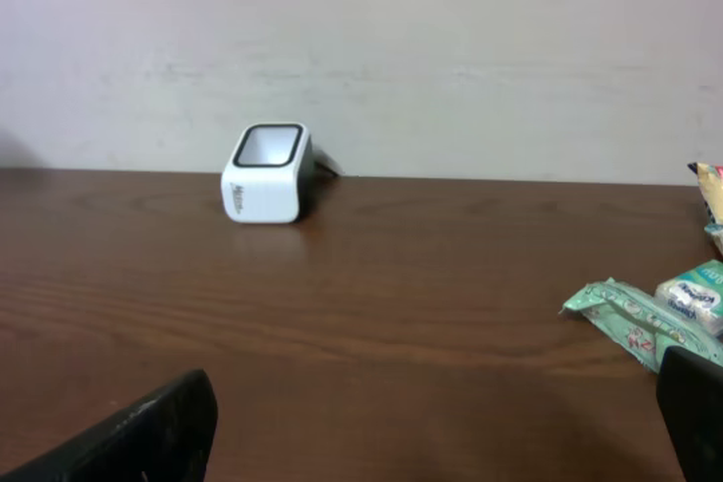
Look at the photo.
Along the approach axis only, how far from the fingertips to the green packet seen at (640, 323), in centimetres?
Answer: 17.9 centimetres
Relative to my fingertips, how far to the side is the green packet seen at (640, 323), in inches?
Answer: right by 5.9 inches
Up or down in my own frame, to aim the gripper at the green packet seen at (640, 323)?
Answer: down
